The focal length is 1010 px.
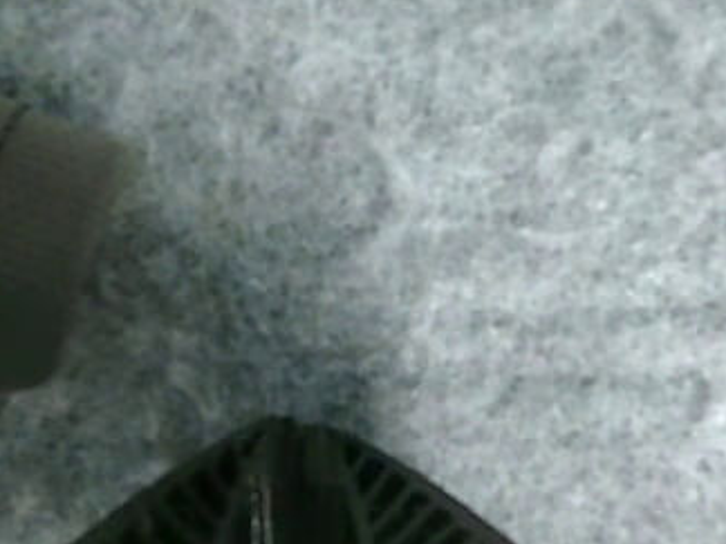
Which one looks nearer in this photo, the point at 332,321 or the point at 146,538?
the point at 146,538

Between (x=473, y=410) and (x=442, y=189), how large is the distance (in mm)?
29

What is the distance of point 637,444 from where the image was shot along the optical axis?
0.13 m

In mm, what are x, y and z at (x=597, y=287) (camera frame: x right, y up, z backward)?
(29, -2, -124)

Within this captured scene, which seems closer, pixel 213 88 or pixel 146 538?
pixel 146 538

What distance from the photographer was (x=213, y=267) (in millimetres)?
130

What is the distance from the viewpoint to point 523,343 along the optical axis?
0.414 ft

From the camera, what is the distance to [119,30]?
0.12m

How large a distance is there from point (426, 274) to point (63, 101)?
1.96 inches

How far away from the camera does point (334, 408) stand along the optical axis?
0.430ft

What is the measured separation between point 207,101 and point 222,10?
0.45 inches

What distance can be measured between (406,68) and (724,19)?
0.04m

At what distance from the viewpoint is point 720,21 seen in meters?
0.12

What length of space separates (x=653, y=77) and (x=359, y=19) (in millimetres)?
37

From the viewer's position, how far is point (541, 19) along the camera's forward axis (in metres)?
0.12

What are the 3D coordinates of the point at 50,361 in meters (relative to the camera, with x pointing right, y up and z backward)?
(-0.039, -0.011, -0.129)

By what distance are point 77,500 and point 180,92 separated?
0.181ft

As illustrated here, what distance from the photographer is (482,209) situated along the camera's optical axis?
0.12 metres

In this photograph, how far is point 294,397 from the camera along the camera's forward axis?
13.2cm

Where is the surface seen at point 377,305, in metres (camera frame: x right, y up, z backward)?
(0.002, -0.004, -0.128)
